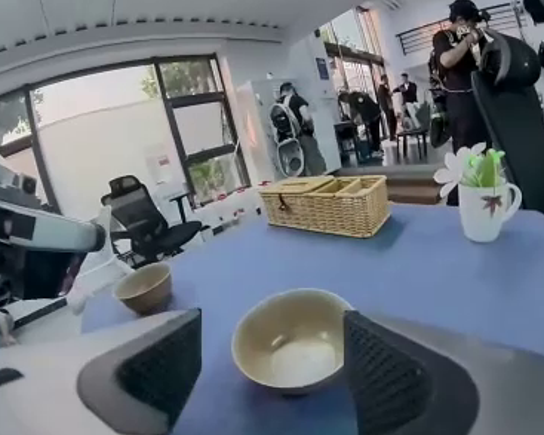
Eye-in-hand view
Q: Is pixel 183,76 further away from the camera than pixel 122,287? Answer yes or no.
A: Yes
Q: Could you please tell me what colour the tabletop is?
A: The tabletop is blue.
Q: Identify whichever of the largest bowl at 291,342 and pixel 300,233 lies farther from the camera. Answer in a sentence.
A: Pixel 300,233 is farther.
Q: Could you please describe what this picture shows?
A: A robot gripper is positioned at a table holding bowls, a wicker basket and a mug with a flower in it, with an office chair, windows and several people in the room behind.
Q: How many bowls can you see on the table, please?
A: Two bowls.
